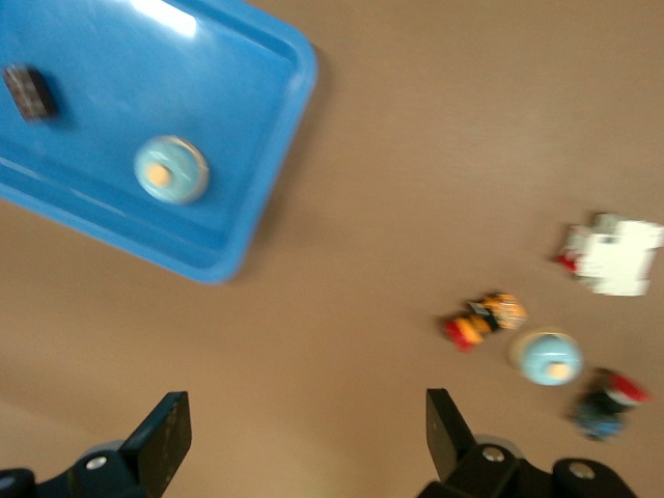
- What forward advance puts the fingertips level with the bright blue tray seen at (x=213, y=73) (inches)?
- Roughly 9.8 inches.
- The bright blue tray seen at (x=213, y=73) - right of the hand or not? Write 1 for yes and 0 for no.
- 0
